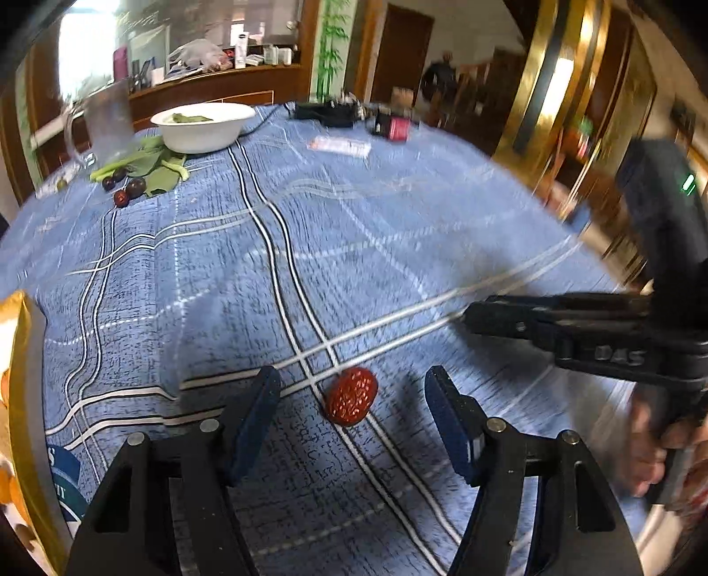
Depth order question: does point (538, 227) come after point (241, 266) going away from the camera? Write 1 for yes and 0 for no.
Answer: 1
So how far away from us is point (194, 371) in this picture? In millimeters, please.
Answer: 123 millimetres
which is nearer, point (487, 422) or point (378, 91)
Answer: point (487, 422)
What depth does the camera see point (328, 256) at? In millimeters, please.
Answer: 193 millimetres
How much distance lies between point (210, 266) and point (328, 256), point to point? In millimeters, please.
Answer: 86 millimetres
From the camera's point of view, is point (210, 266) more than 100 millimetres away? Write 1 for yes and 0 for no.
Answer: 1
